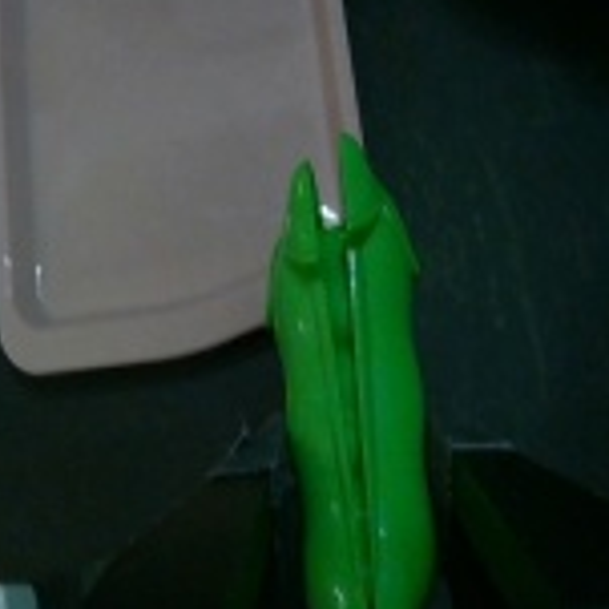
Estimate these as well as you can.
- I'd like the distance from the camera to point (490, 74). Answer in a sentence.
- It's 250 mm away.
- Can you tell me which is farther away, point (582, 356) or point (453, 50)? Answer in a sentence.
- Point (453, 50) is the farther one.
- Point (110, 320): less than 570 mm from camera?
- yes
- Depth to point (38, 514), please. Answer in a sentence.
- I'd say 233 mm.
